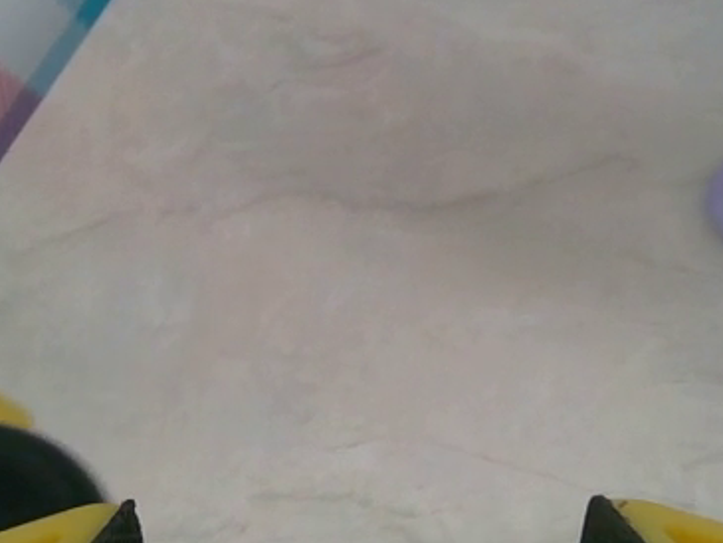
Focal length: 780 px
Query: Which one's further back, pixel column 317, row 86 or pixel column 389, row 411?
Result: pixel column 317, row 86
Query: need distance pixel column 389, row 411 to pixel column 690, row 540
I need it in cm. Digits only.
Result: 35.9
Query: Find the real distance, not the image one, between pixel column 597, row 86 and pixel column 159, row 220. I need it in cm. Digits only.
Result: 32.0
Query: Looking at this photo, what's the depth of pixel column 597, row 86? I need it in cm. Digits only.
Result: 46.0
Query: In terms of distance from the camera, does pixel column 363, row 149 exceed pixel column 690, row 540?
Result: Yes.
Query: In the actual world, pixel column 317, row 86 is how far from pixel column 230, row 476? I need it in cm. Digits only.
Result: 27.7
